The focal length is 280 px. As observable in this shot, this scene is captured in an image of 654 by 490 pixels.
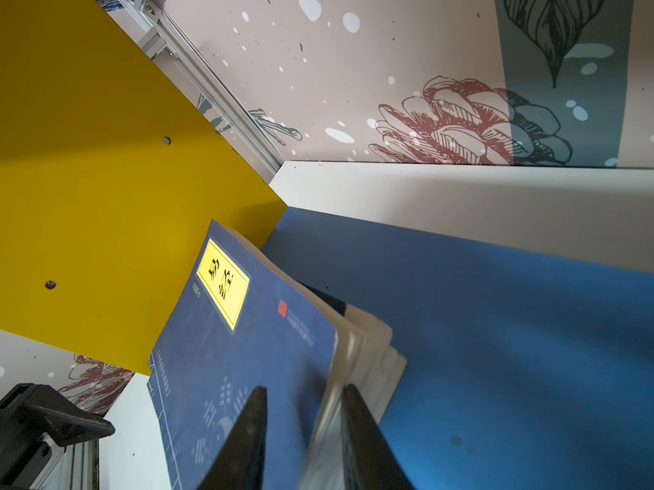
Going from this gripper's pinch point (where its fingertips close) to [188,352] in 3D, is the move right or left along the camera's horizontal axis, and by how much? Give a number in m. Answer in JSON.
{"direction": "left", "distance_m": 0.095}

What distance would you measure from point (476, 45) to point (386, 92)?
0.124m

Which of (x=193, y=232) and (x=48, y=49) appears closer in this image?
(x=48, y=49)

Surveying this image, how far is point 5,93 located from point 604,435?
0.327 meters

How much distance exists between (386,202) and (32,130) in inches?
15.32

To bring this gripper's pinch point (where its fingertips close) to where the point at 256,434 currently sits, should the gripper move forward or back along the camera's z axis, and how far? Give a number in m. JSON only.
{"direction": "back", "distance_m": 0.023}

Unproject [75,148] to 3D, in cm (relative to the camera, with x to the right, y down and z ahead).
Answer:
(-17.3, -6.2, 17.3)

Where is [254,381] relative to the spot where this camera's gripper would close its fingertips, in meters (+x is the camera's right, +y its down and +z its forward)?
(-0.029, 0.017, 0.045)

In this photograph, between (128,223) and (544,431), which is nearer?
(544,431)

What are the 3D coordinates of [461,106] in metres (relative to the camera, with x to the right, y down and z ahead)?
(0.162, -0.159, 0.349)

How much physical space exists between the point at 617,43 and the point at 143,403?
2.559 feet

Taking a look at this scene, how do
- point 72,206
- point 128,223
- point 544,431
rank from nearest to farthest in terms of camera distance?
1. point 544,431
2. point 72,206
3. point 128,223

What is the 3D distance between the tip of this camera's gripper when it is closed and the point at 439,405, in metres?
0.076

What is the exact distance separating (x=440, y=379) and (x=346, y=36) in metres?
0.385

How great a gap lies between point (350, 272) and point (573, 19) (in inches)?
10.43

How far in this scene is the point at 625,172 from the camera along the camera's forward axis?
11.21 inches

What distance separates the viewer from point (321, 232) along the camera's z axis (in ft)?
0.820

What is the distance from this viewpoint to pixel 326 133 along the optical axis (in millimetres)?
547

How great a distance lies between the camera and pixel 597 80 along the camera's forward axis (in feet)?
0.854

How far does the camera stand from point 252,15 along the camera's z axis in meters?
0.412

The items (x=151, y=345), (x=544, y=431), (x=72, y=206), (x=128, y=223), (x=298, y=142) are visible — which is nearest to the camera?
(x=544, y=431)

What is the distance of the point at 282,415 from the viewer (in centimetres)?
11.8

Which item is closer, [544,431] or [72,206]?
[544,431]

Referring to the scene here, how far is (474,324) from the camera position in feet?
0.474

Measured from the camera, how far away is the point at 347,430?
8.0 cm

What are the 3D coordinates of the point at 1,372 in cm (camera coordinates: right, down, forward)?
(-64.1, 23.5, 48.8)

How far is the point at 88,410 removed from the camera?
0.601 metres
